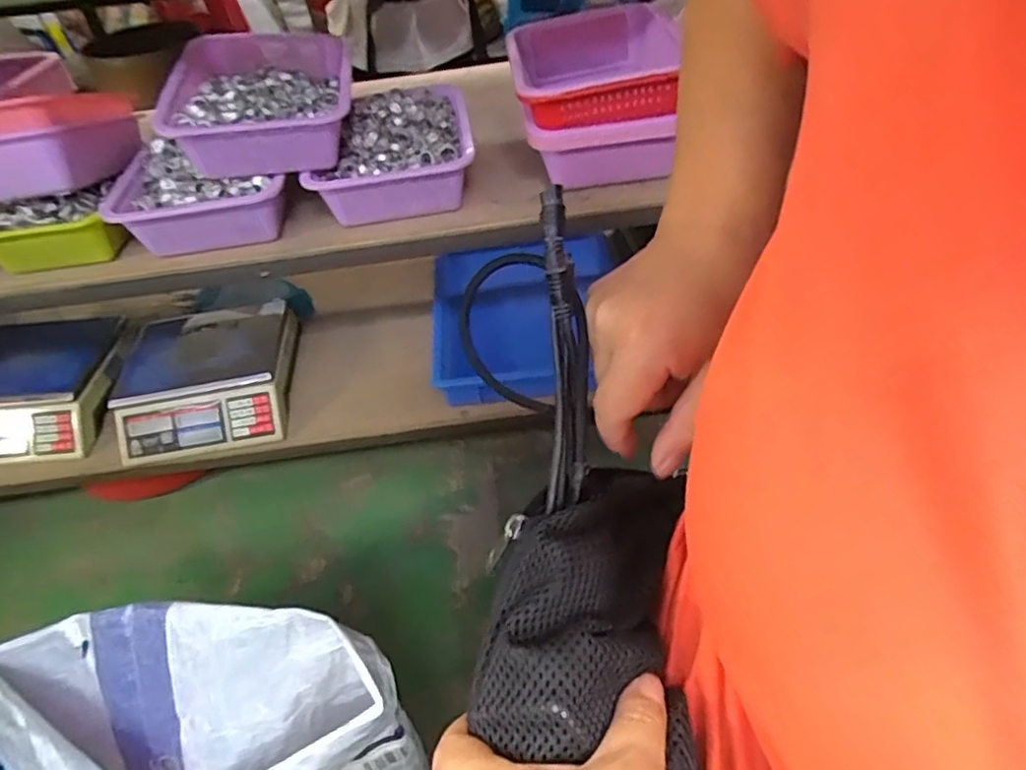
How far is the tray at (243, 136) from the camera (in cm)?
80.1
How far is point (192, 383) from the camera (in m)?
1.070
